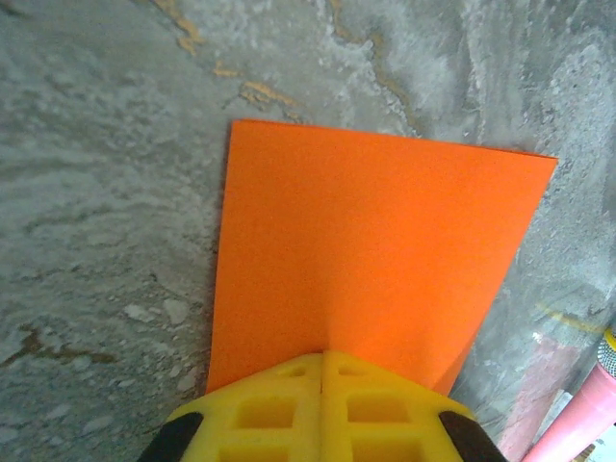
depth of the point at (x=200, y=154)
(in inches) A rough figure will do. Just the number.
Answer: 2
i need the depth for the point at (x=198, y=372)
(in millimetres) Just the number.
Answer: 71
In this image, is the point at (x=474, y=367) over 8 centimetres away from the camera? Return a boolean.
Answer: true
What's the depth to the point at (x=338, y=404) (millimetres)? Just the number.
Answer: 65
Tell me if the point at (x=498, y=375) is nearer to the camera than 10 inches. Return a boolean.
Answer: true
